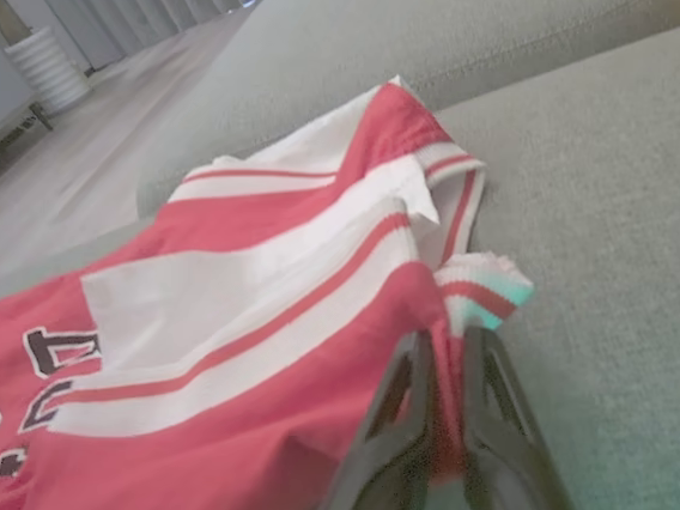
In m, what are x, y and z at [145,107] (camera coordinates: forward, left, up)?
(2.629, 0.777, 0.597)

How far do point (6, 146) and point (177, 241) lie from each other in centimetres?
343.0

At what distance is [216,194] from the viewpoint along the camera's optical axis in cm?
29.3

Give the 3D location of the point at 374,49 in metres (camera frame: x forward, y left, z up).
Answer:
(0.547, -0.032, 0.183)

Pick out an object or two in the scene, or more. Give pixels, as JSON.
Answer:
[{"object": "red cloth", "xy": [237, 384]}]

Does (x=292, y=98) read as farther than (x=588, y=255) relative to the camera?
Yes

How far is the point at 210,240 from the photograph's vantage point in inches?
10.29

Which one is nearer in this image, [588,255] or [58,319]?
[588,255]

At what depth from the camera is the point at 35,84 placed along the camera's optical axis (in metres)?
3.277

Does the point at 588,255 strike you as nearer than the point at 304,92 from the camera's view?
Yes

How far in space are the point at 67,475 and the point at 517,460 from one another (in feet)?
0.465

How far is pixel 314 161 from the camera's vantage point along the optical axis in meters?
0.288

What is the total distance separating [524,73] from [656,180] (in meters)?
0.321

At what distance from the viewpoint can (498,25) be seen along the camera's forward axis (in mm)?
489

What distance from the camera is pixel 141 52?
393.7cm

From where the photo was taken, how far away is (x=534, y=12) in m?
0.480

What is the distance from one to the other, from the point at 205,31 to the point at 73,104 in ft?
2.616

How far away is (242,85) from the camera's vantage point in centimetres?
63.0
